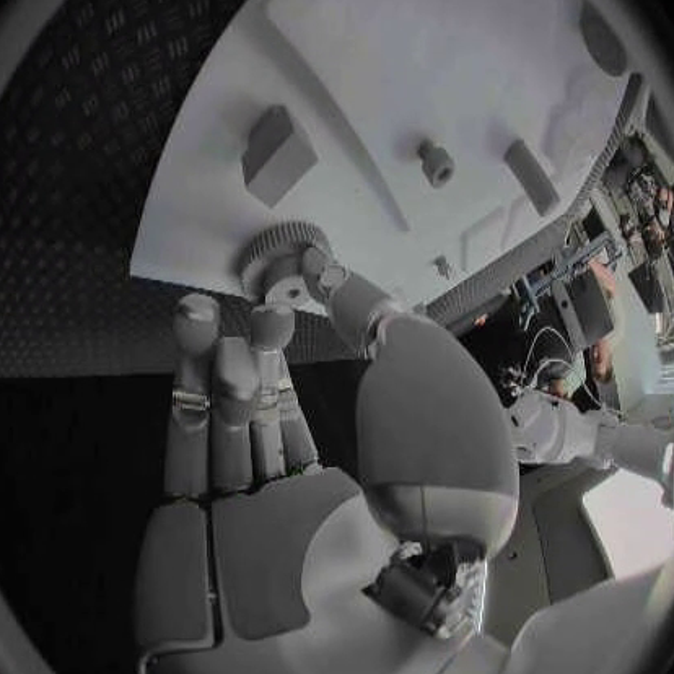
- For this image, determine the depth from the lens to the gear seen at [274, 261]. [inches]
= 4.5
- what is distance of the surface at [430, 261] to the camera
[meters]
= 0.221
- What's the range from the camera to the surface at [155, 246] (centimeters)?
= 7.9
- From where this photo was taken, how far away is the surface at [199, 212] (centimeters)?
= 8.0
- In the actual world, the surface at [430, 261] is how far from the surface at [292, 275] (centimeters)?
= 16.9
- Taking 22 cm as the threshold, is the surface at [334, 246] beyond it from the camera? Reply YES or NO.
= NO
